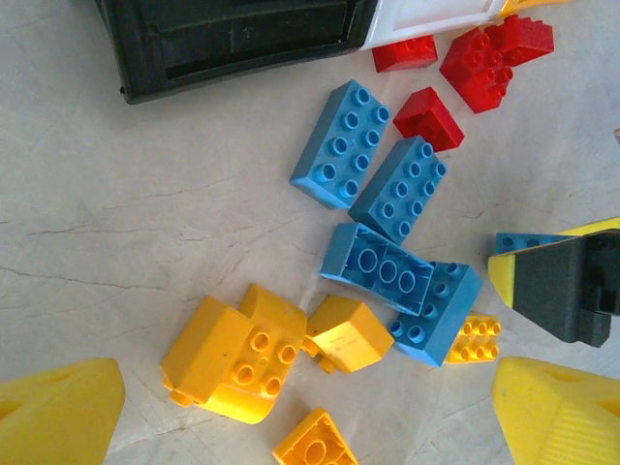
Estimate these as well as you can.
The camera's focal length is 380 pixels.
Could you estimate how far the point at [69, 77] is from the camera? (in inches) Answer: approx. 6.1 in
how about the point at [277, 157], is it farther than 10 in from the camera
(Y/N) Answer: N
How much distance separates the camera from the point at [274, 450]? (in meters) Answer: approx. 0.187 m
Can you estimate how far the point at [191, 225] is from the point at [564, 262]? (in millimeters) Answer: approx. 200 mm
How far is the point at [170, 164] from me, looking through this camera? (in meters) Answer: approx. 0.175 m
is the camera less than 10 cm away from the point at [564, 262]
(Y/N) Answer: N
